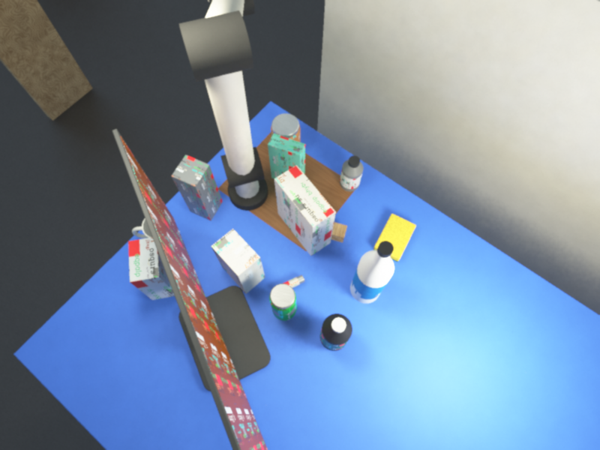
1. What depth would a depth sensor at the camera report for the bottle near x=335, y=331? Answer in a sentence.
From the viewpoint of this photo, the bottle near x=335, y=331 is 94.2 centimeters away.
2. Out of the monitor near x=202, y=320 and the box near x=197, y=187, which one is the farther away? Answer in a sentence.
Of the two, the monitor near x=202, y=320 and the box near x=197, y=187, the farther is the box.
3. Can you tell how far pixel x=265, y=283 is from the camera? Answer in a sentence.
From where the picture was taken, pixel x=265, y=283 is about 113.5 centimeters away.
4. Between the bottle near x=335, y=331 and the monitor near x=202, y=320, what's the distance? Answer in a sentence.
The monitor near x=202, y=320 lies at a distance from the bottle near x=335, y=331 of about 31.6 centimeters.
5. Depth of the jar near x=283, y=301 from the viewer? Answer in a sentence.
Seen from the camera, the jar near x=283, y=301 lies at a depth of 97.8 centimeters.
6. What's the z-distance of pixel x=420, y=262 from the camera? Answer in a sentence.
Relative to the camera, pixel x=420, y=262 sits at a depth of 115.8 centimeters.
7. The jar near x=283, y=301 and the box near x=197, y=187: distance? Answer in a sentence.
The vector from the jar near x=283, y=301 to the box near x=197, y=187 has a length of 33.5 centimeters.
